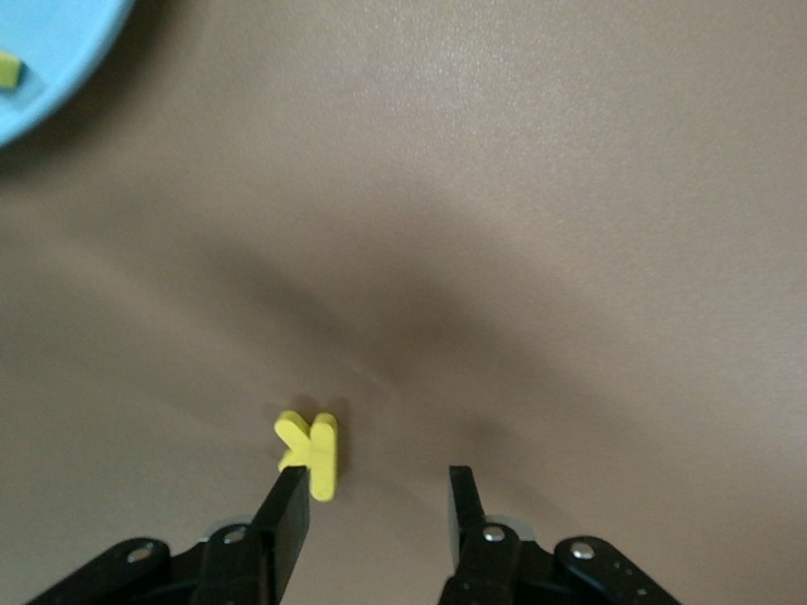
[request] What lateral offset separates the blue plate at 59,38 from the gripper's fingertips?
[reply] Left: 93 mm
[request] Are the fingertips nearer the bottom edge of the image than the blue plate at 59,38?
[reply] Yes
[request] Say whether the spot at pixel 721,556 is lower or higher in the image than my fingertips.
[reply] Lower
